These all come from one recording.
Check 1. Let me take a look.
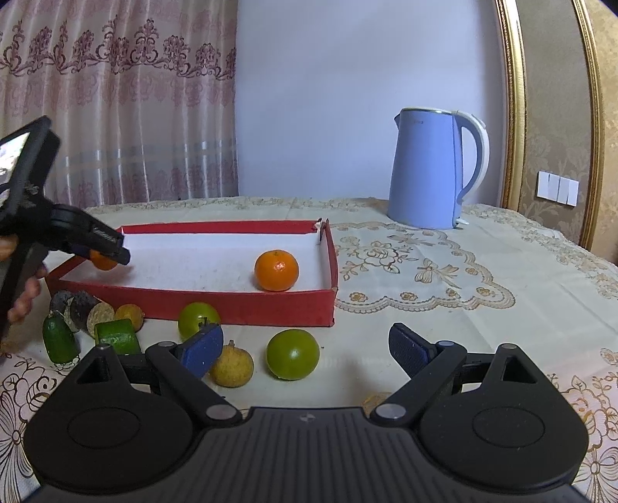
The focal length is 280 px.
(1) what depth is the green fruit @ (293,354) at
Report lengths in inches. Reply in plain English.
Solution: 6.6 inches.
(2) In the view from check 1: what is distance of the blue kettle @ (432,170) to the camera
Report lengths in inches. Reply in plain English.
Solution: It's 18.7 inches away.
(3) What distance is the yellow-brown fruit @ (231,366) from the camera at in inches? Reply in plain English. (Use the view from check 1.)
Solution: Approximately 6.2 inches.
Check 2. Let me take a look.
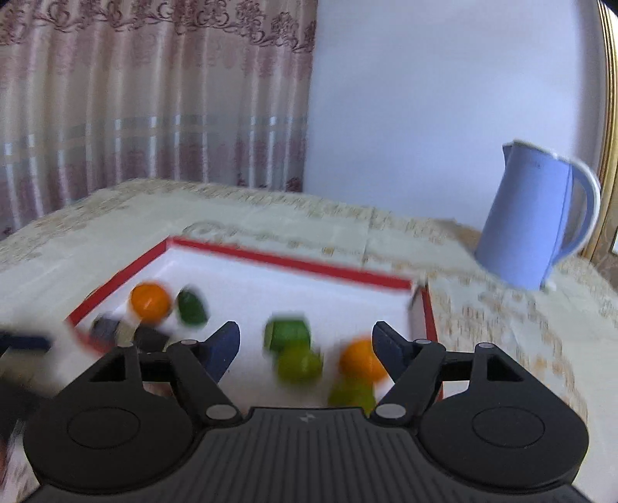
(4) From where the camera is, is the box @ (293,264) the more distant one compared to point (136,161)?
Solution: nope
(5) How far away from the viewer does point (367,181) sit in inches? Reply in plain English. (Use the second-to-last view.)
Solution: Point (367,181) sits about 45.6 inches away.
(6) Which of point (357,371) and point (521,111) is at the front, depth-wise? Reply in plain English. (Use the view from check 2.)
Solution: Point (357,371) is nearer the lens.
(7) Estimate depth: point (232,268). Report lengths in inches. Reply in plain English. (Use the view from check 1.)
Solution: It's roughly 13.0 inches from the lens.
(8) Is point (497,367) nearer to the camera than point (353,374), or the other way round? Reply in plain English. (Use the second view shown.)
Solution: Going with point (497,367).
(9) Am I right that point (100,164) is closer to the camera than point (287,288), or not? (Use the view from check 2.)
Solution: nope
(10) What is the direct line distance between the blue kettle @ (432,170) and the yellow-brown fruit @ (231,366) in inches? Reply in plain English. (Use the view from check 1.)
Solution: My estimate is 18.7 inches.
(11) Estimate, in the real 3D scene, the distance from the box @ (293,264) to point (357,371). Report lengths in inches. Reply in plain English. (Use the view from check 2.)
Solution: Estimated: 6.0 inches.
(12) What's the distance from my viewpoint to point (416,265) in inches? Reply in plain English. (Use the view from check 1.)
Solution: It's roughly 13.5 inches from the lens.
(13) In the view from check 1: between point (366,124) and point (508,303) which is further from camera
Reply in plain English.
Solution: Looks like point (366,124).
